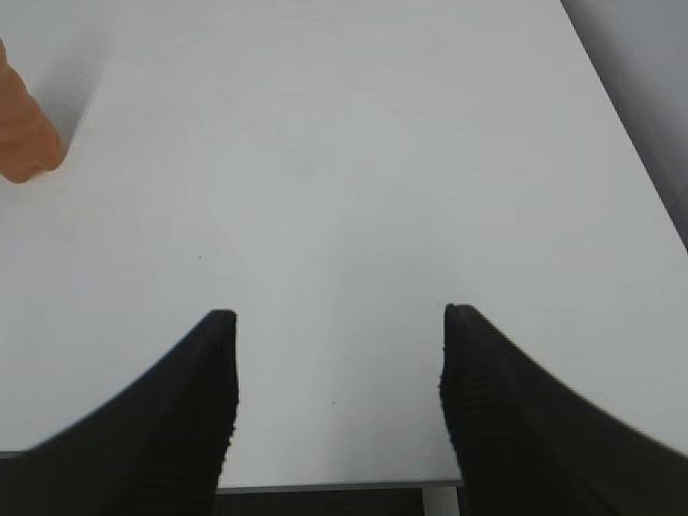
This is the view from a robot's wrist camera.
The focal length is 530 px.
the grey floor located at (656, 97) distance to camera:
0.508 meters
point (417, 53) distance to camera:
0.562 meters
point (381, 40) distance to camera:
0.577 meters
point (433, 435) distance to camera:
0.327 meters
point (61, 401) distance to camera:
0.341 meters
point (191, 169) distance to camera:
0.463 meters
